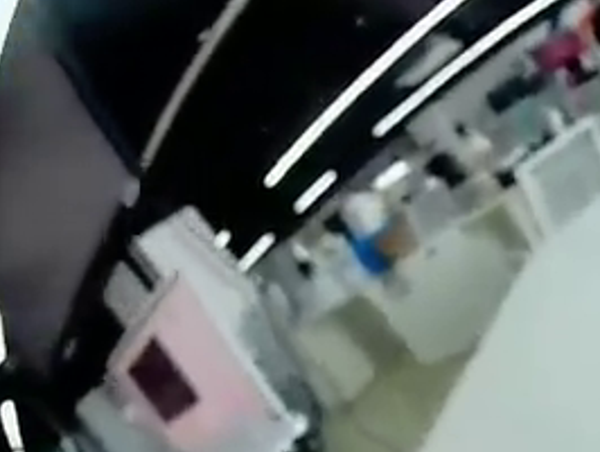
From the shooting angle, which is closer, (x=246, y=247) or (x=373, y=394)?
(x=373, y=394)

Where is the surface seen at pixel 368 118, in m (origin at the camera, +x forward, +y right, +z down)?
(4.649, 0.635, -1.079)

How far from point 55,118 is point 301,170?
173.82 inches

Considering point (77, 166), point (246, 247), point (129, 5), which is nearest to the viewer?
point (77, 166)

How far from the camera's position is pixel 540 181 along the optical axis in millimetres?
1515

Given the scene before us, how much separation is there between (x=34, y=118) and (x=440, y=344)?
8.621ft

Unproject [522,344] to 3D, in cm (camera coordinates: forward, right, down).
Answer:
(61.8, 31.8, 16.1)

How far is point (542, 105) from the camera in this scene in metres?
3.984

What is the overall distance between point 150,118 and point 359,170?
2.173m

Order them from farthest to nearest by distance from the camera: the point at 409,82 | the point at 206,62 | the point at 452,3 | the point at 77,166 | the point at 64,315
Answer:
the point at 409,82 > the point at 452,3 > the point at 206,62 > the point at 64,315 > the point at 77,166

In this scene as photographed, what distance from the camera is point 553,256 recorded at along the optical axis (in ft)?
2.860

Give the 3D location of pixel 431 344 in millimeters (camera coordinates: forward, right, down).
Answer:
(2742, 796, 705)

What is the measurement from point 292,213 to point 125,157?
4.511 meters

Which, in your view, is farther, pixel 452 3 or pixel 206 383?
pixel 452 3

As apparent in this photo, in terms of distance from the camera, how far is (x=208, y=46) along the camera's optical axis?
301.4 cm

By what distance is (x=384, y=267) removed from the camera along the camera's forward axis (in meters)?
2.836

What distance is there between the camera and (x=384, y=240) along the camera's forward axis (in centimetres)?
293.6

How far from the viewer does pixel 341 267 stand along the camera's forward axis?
3169mm

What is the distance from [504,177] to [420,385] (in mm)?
1371

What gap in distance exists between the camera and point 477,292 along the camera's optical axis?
100.20 inches

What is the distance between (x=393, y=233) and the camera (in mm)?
2937

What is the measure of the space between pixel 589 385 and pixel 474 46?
4427 mm

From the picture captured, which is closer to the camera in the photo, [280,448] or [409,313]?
[280,448]
